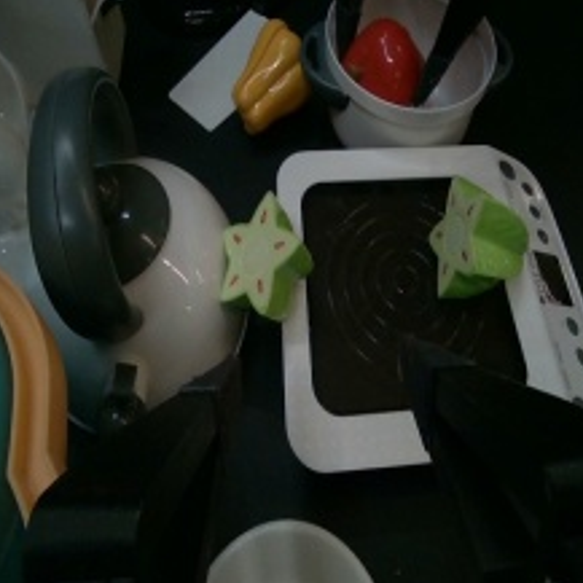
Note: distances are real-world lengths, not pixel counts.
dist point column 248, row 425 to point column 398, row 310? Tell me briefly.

The distance is about 9.8 centimeters.

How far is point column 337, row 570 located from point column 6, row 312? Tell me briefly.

I'd say 16.3 centimeters.

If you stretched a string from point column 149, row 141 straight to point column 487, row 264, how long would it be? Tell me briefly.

Approximately 25.0 centimeters.

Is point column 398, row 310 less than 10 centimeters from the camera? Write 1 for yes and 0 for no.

0

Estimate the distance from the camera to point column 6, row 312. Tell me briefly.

Roughly 11.3 centimeters.

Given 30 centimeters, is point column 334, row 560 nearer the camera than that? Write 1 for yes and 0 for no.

1

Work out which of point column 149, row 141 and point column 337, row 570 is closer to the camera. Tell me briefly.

The closer one is point column 337, row 570.

